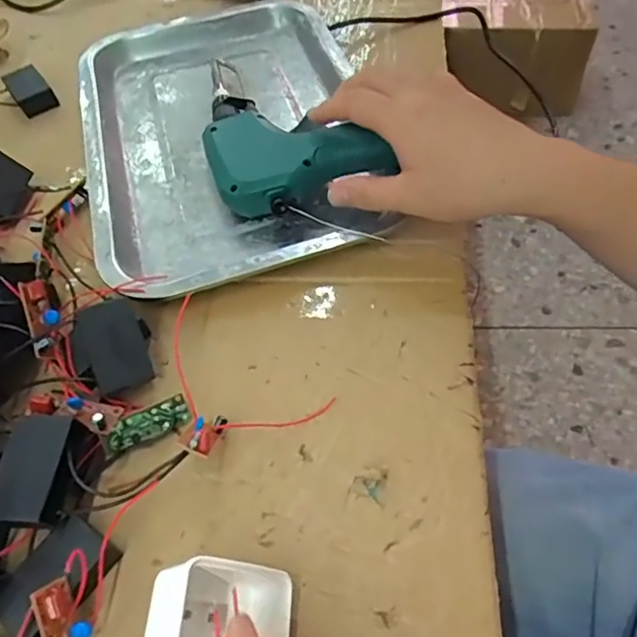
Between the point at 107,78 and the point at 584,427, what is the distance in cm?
102.9

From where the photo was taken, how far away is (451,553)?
0.851 feet

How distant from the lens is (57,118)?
480mm

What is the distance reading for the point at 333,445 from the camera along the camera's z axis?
0.966ft

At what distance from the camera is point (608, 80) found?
5.653ft

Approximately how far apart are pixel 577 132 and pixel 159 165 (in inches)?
61.33

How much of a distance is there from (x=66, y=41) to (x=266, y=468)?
47.0 centimetres

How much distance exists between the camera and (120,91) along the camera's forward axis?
48.6 cm

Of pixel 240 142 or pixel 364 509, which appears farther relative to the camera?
pixel 240 142

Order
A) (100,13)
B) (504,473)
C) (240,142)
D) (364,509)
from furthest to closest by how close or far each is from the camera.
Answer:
(100,13)
(504,473)
(240,142)
(364,509)

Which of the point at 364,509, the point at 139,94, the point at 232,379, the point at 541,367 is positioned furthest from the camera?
the point at 541,367

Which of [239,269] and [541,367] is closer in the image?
[239,269]

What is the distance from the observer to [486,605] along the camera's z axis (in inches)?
9.75

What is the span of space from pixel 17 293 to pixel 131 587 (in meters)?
0.16

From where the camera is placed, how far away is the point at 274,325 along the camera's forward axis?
0.34 meters

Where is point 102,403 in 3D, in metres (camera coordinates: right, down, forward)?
(-0.111, 0.044, 0.298)

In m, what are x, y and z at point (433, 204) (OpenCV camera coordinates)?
(0.065, -0.064, 0.311)

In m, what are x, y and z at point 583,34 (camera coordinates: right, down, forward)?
(0.715, -0.768, 1.455)

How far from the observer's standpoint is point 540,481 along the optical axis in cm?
42.6

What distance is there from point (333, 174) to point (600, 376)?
101.7cm

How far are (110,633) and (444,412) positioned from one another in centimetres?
18.6

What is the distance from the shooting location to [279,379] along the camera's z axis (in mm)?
318

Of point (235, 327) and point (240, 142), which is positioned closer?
point (235, 327)
